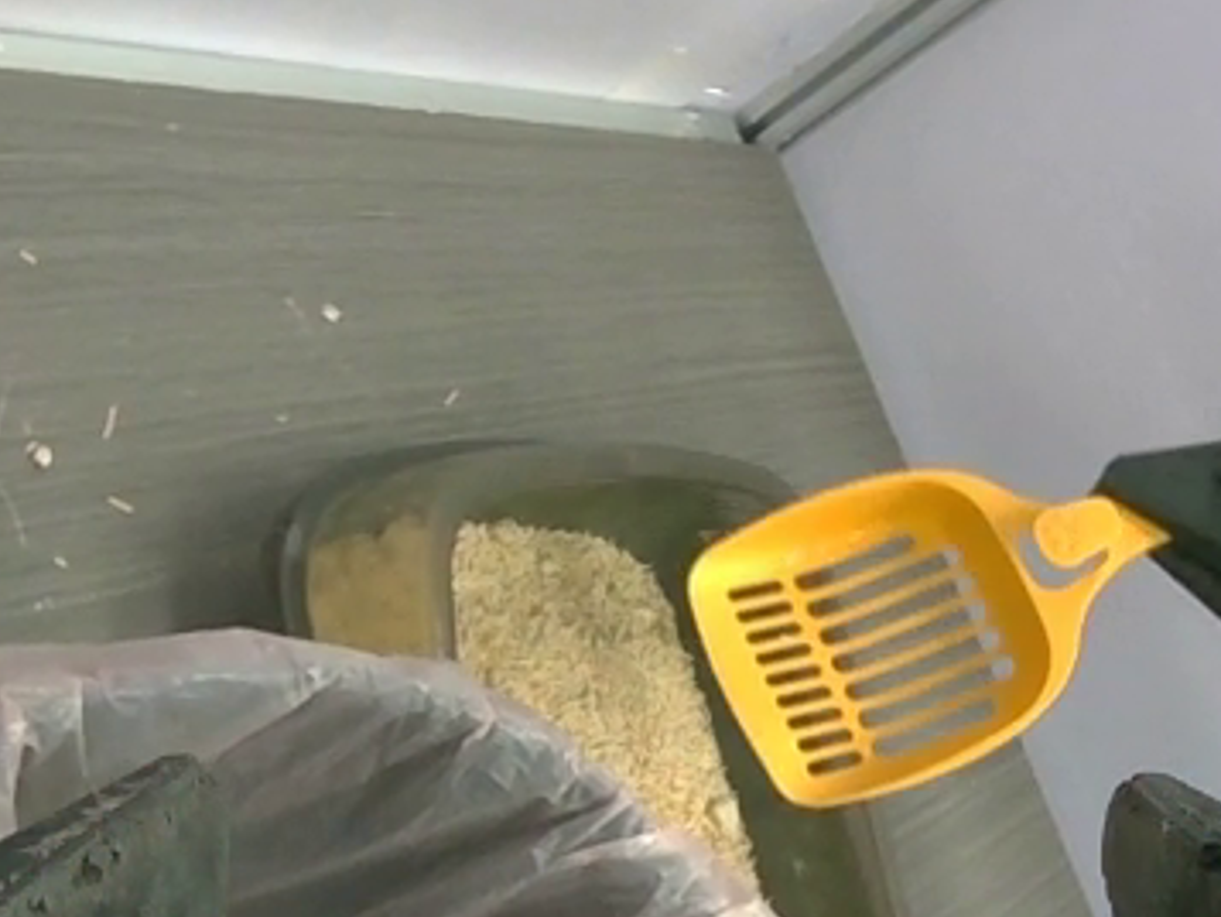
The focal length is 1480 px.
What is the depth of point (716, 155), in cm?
88.7
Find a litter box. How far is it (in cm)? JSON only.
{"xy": [456, 477], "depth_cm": 49.2}
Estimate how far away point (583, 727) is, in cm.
61.6
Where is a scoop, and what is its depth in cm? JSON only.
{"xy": [890, 600], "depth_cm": 51.1}
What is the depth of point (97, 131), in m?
0.574
